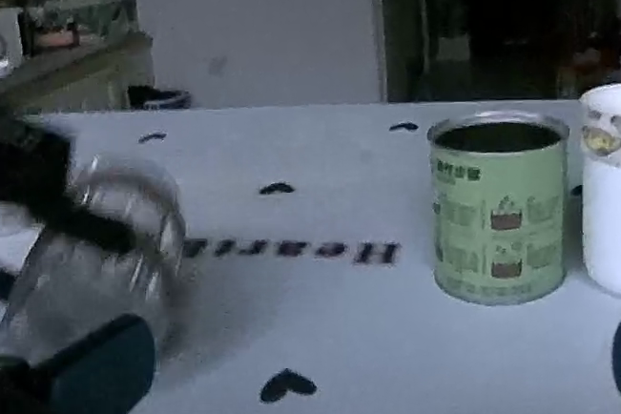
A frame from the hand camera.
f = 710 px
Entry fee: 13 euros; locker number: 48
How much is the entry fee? The entry fee is 13 euros.
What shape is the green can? A cylinder, open at the top
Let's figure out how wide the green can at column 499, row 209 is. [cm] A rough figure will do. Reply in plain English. I'd estimate 6 cm.
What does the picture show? A gripper is at a clear, shiny container on a white surface printed with dark hearts, with an open green can and a partly visible white cup on the right.
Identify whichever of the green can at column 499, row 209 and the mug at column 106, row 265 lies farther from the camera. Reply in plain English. The green can sits farther back.
